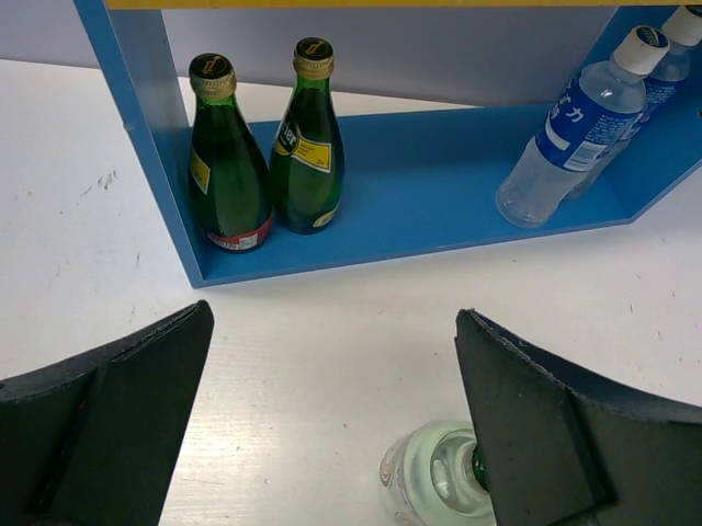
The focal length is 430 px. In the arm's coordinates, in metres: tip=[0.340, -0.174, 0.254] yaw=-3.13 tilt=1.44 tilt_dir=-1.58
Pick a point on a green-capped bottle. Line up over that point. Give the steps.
Green-capped bottle: at (308, 148)
Where the gripper would land: (294, 438)
Error right in the image ≈ -0.012 m (as if seen from straight overhead; perspective puts the point's pixel right of the landing spot)
Error up in the image ≈ 0.194 m
Image right, in the arm's axes = (cos(yaw), sin(yaw)) = (cos(-3.13), sin(-3.13)) = (-1.000, -0.012)
Image up, in the arm's axes = (-sin(yaw), cos(yaw)) = (0.012, -1.000)
Move = error right × image right + error up × image up = -0.012 × (-1.000, -0.012) + 0.194 × (0.012, -1.000) = (0.014, -0.194) m
Target = tip + move = (0.340, -0.174) + (0.014, -0.194) = (0.354, -0.368) m
Distance to move = √(0.014² + (-0.194)²) = 0.195 m
Already lined up (within 0.02 m)? 0.195 ≥ 0.02, so no
